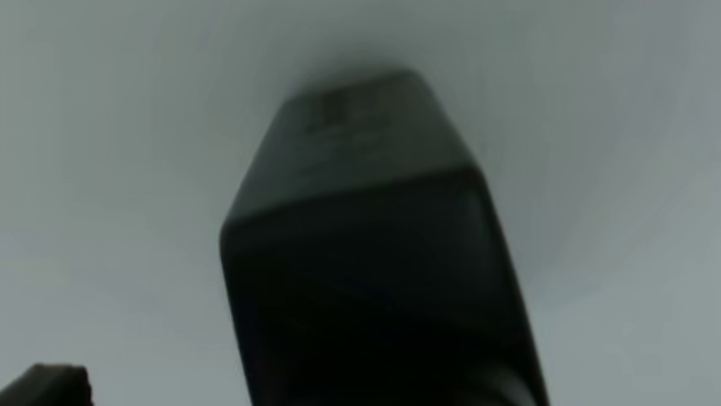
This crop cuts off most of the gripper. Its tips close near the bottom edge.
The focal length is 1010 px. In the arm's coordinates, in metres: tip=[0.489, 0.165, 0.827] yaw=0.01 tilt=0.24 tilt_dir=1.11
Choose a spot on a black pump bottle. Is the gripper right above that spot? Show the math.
Black pump bottle: at (384, 301)
Where the gripper would land: (429, 388)
Offset right in the picture ~ -0.006 m
Offset up in the picture ~ 0.013 m
Picture right, in the arm's axes = (cos(yaw), sin(yaw)) = (cos(0.01), sin(0.01)) = (1.000, 0.010)
Picture up, in the arm's axes = (-sin(yaw), cos(yaw)) = (-0.010, 1.000)
Move = offset right * picture right + offset up * picture up = -0.006 * (1.000, 0.010) + 0.013 * (-0.010, 1.000) = (-0.006, 0.013) m
New position = tip + move = (0.489, 0.165) + (-0.006, 0.013) = (0.483, 0.178) m
Length of the move = sqrt((-0.006)**2 + 0.013**2) = 0.014 m
Lined up (within 0.02 m)? 0.014 < 0.02, so yes
